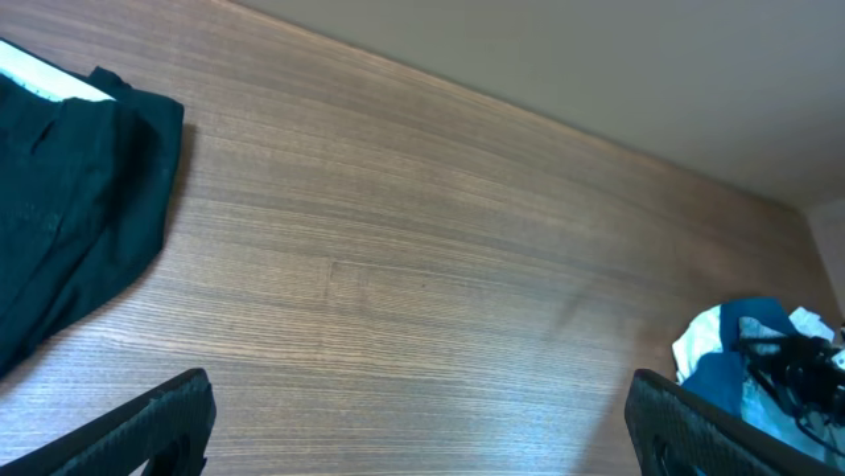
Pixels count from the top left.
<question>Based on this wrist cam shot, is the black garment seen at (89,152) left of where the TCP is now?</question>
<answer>yes</answer>
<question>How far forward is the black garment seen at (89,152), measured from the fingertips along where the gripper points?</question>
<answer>Looks like 23.6 cm.</answer>
